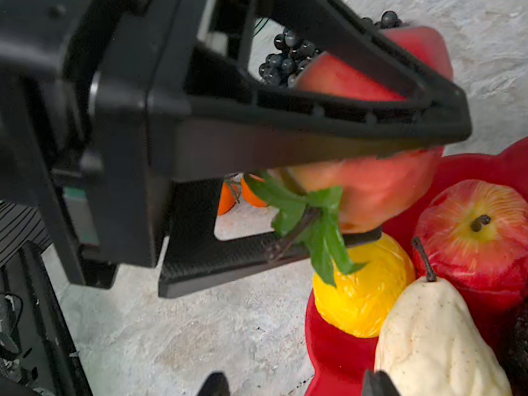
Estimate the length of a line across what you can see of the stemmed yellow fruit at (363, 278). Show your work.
Real size ≈ 5.4 cm
Opposite edges: (333, 325), (391, 237)
Size in the image = √((391 − 333)² + (325 − 237)²) = 105 px
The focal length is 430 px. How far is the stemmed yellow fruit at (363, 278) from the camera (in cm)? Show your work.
Distance = focal length × real size ÷ size in the image = 430 × 5.4 ÷ 105 = 22.1 cm
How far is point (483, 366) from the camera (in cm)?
18.6
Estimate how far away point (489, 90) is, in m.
0.38
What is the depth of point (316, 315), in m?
0.26
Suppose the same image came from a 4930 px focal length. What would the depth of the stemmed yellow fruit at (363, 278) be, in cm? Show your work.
Distance = focal length × real size ÷ size in the image = 4930 × 5.4 ÷ 105 = 253.5 cm
